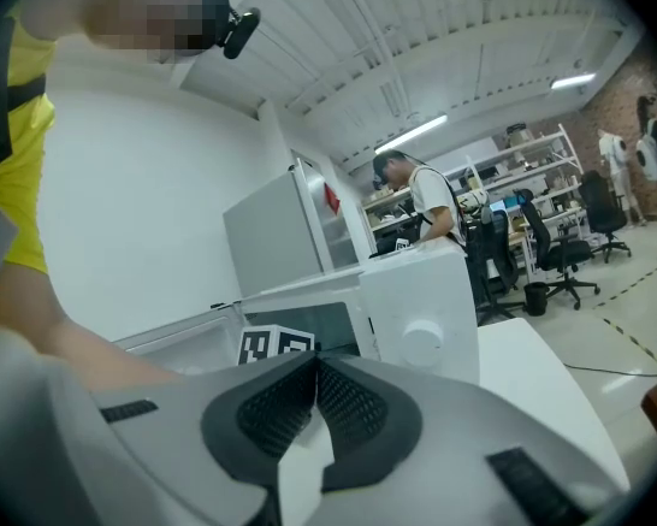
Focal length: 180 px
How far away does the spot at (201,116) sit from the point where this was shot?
Close to 99.9 cm.

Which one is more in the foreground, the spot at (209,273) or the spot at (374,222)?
The spot at (209,273) is closer to the camera.

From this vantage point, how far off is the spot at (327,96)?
173.2 cm or so.

